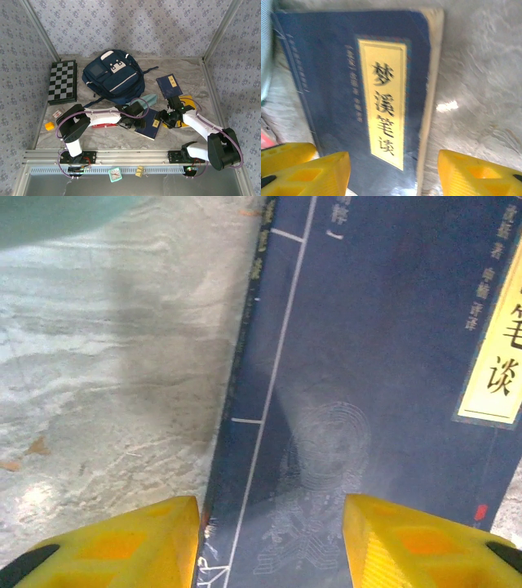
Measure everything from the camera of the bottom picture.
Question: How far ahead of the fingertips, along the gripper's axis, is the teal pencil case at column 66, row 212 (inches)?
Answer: About 0.4 in along the axis.

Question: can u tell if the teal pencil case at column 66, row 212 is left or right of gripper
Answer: My answer: left.

